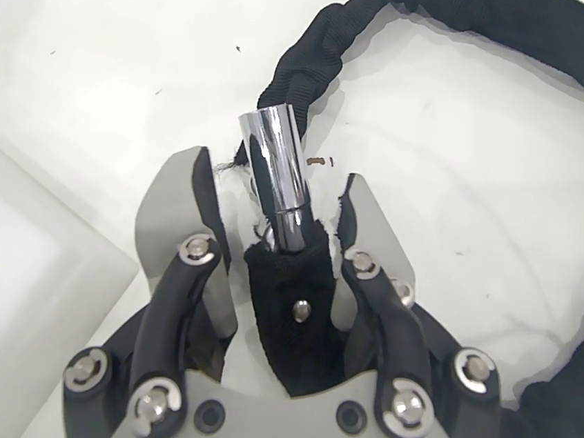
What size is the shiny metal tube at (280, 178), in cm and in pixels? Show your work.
Real span ≈ 4.8 cm
Endpoints: (264, 108), (297, 251)
Span in the image = √((297 − 264)² + (251 − 108)²) = 147 px
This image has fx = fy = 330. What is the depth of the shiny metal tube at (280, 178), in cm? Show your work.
Depth = focal length × real span ÷ span in the image = 330 × 4.8 ÷ 147 = 10.8 cm
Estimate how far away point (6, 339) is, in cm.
10.9
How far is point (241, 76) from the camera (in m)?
0.17
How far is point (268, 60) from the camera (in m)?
0.17
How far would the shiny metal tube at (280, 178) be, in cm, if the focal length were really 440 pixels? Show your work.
Depth = focal length × real span ÷ span in the image = 440 × 4.8 ÷ 147 = 14.4 cm
